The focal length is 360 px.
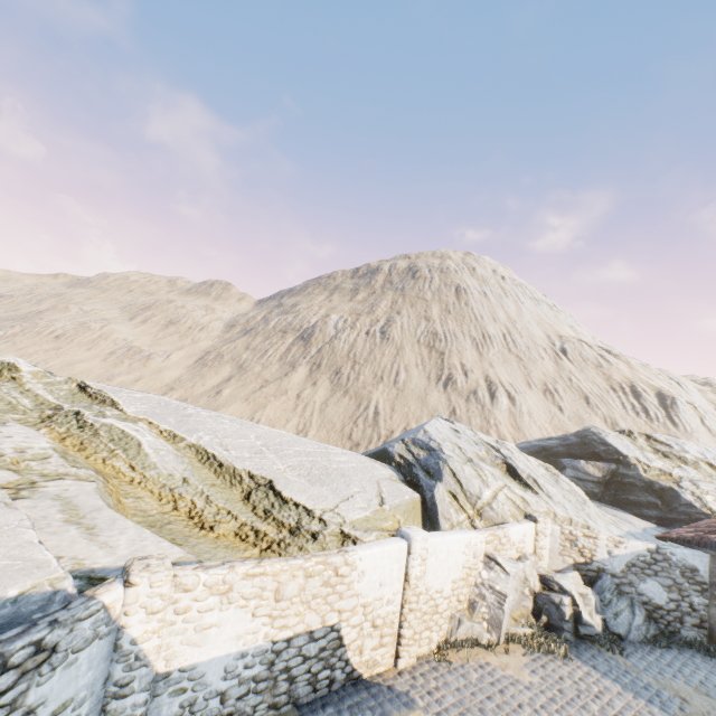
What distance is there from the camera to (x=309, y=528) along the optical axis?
10.7m

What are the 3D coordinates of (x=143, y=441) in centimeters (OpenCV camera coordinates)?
(-671, 261, 1121)

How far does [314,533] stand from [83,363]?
61.2 meters

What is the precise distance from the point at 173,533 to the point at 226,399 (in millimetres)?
39432

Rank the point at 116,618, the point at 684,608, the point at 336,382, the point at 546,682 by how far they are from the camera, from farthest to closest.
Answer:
the point at 336,382, the point at 684,608, the point at 546,682, the point at 116,618

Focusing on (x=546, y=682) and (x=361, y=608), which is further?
(x=546, y=682)

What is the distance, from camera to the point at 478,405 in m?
45.2

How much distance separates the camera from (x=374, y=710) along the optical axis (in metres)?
7.72

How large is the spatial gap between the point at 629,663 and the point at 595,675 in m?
1.65

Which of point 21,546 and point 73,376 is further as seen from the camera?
point 73,376

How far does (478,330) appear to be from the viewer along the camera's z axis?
201ft

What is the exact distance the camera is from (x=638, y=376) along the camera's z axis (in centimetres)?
5559

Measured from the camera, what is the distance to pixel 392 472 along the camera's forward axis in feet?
51.8

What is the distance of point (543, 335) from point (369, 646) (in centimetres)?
6748

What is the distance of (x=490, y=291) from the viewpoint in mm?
75000

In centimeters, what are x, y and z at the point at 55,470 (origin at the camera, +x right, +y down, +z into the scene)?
(-767, 285, 907)

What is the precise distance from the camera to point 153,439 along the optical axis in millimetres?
11461

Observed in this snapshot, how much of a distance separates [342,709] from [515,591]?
21.4ft

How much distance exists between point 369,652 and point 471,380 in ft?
143

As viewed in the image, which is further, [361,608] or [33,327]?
[33,327]

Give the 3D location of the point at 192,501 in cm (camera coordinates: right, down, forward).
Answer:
(-487, 424, 1055)

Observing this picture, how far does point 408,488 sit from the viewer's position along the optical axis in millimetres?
14711

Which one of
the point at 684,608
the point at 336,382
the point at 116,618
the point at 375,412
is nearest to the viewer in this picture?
the point at 116,618
